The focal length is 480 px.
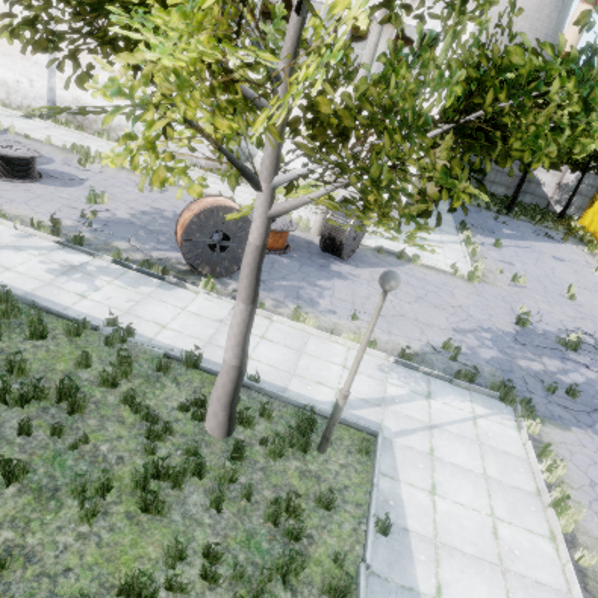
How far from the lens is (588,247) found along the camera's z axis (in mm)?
31232

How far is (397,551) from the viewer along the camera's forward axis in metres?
6.93

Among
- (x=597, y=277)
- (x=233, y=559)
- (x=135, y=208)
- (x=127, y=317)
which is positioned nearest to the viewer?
(x=233, y=559)

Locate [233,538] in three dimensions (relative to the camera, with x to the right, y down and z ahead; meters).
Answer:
(-0.89, 3.24, 6.32)

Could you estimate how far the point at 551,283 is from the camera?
22.5 metres

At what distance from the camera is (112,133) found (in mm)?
24569

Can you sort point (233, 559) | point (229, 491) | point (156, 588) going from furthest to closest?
point (229, 491) → point (233, 559) → point (156, 588)

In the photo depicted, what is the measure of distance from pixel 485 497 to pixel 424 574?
2366mm

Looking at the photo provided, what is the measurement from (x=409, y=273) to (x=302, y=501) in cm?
1285

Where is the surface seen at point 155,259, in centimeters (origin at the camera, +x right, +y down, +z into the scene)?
(-410, -108, 1347)

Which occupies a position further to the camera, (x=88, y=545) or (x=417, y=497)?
(x=417, y=497)

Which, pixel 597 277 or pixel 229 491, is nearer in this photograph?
pixel 229 491

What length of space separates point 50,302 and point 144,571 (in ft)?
21.6

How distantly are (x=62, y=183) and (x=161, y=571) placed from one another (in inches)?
599

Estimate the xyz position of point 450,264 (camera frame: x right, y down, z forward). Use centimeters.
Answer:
(625, -138, 2098)

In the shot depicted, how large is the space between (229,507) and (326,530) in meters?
1.44

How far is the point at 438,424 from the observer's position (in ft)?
33.2

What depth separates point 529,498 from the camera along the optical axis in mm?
8827

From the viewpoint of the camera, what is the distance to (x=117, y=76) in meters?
5.22

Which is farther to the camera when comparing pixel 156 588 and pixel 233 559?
pixel 233 559

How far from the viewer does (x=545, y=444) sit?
1005 cm

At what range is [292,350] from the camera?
11136 mm

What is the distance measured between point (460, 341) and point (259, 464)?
8.48 meters
